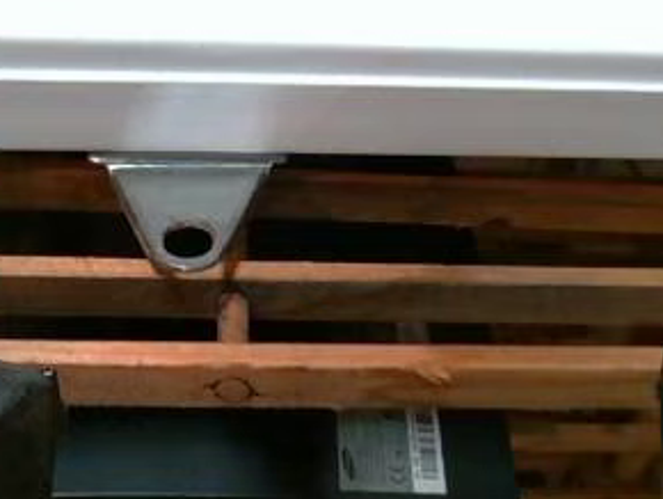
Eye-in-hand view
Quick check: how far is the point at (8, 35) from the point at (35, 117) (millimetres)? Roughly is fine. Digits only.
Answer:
22
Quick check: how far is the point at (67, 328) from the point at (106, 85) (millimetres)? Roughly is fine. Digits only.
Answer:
65
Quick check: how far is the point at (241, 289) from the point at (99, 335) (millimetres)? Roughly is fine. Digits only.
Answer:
41
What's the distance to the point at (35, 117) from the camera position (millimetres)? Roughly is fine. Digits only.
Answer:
242
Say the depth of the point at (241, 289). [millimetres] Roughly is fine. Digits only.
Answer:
238
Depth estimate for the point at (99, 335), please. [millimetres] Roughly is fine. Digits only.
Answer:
244
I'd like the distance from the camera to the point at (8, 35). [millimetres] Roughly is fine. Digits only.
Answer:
233
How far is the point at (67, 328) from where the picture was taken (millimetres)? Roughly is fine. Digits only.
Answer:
244
